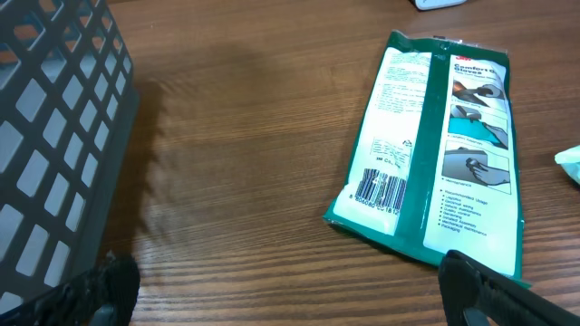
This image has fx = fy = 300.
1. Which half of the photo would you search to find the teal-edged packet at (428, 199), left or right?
Right
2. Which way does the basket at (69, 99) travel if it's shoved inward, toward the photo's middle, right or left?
Right
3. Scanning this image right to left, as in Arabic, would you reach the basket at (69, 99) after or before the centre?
After
